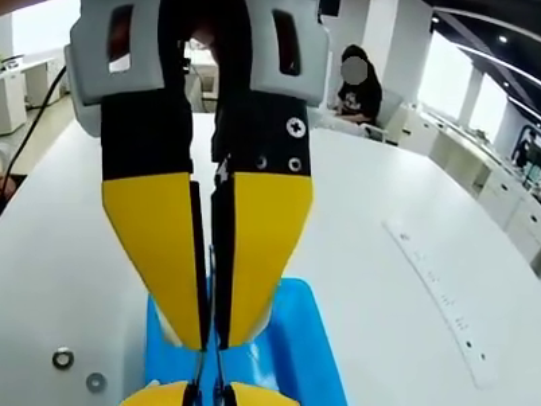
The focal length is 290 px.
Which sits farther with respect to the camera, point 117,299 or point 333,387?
point 117,299

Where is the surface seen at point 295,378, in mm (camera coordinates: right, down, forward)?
(25, 133, 190)

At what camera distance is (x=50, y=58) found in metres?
2.734

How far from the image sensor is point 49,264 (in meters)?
0.221

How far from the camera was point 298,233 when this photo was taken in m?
0.077

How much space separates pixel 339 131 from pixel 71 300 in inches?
82.82

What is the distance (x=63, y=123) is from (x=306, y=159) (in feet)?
11.048

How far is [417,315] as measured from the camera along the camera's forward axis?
0.293 meters

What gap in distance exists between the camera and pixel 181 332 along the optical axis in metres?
0.069

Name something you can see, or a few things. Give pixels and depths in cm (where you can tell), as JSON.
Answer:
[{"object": "table washers", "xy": [63, 358], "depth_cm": 15.1}, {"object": "container", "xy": [298, 332], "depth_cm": 20.9}, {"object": "thin tweezers", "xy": [220, 367]}]

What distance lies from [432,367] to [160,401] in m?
0.290

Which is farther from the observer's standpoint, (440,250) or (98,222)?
(440,250)

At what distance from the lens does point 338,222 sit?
0.408m

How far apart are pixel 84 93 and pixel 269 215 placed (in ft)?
0.200

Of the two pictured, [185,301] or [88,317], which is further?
[88,317]

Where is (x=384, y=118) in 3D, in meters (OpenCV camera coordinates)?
(0.961, -0.723, 2.186)

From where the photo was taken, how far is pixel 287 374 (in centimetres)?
19.5

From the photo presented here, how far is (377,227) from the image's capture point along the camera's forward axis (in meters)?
0.428
